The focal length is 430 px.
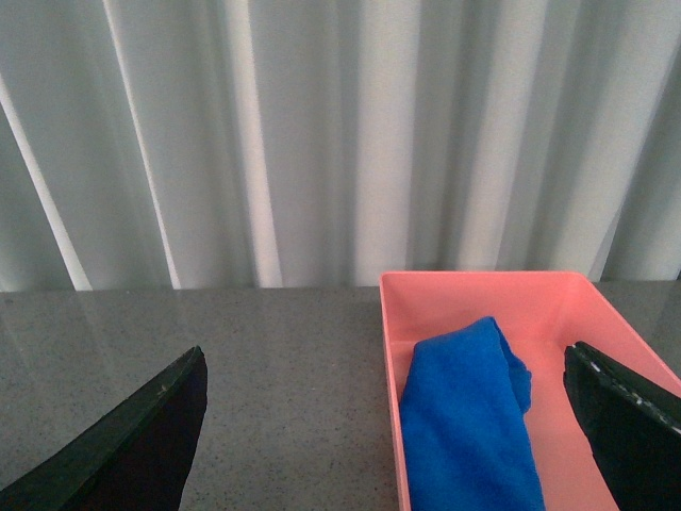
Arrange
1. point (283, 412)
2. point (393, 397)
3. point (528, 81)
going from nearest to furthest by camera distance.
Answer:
point (393, 397), point (283, 412), point (528, 81)

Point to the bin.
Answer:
[479, 284]

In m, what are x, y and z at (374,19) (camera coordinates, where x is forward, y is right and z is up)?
(0.498, 0.039, 0.285)

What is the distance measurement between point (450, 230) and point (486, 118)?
0.180m

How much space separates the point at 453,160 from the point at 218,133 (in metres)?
0.338

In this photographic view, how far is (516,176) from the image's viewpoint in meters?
0.579

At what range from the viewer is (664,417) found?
72 mm

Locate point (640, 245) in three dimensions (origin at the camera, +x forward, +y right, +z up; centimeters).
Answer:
(65.7, 46.8, 2.4)

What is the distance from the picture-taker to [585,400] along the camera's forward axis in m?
0.092

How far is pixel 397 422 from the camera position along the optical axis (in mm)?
314

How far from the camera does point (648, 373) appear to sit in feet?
1.254

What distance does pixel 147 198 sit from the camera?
0.613 meters

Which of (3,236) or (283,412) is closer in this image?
(283,412)

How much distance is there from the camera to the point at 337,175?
62.3 cm

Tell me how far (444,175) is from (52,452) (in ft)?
1.900

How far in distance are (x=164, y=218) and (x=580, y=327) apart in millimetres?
567

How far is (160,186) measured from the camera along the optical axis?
58.8cm

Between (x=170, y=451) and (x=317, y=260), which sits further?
(x=317, y=260)

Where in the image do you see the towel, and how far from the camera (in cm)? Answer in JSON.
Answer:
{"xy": [467, 426], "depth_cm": 38.8}
